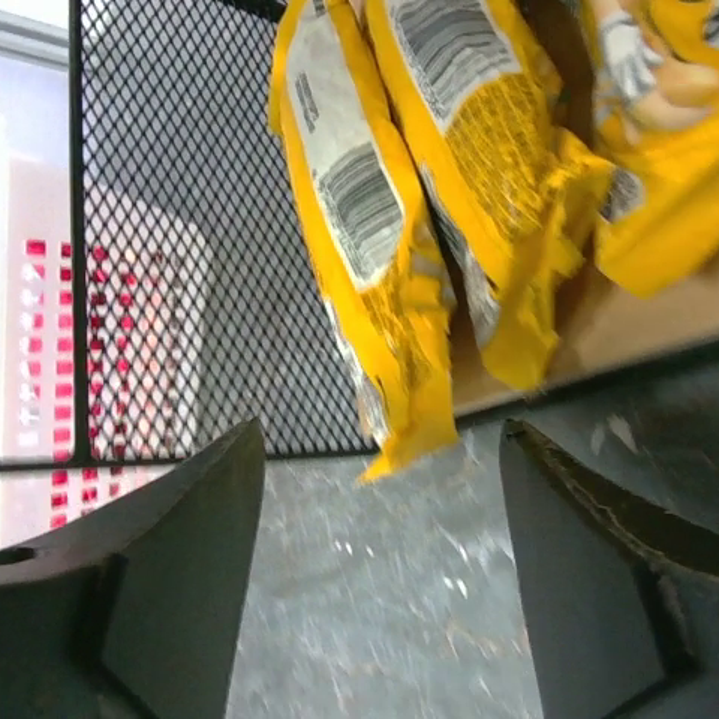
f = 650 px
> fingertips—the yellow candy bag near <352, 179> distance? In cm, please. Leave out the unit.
6.1
